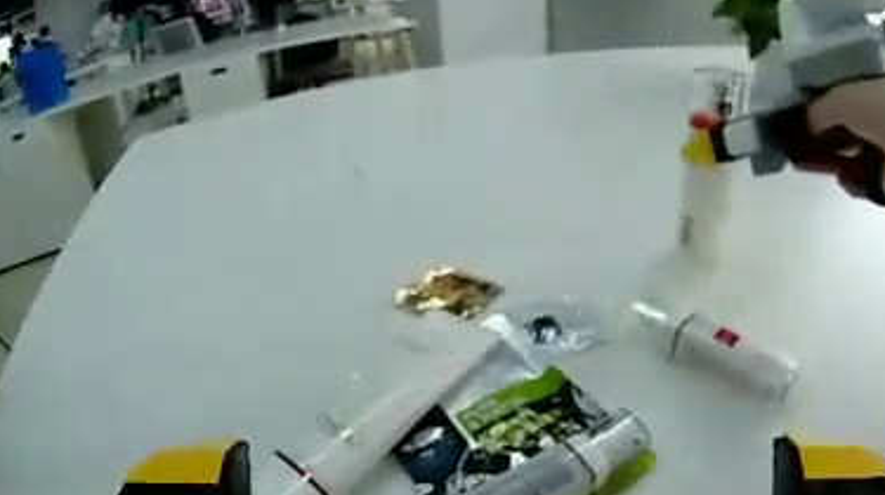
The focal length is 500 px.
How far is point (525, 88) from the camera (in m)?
0.98
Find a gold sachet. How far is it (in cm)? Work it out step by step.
Pixel: (444, 291)
Opposite edges: (403, 286), (497, 298)
Span in the image = sqrt((497 - 403)^2 + (298 - 286)^2) = 95 px
Actual span ≈ 7.9 cm
Depth = focal length * actual span / span in the image = 500 * 7.9 / 95 = 41.6 cm
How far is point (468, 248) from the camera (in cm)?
45.4
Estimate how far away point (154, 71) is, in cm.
205.0
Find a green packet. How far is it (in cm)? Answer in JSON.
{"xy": [508, 427], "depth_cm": 27.4}
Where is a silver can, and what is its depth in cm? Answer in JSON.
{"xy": [532, 491], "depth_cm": 20.9}
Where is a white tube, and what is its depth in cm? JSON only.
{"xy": [378, 432], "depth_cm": 25.3}
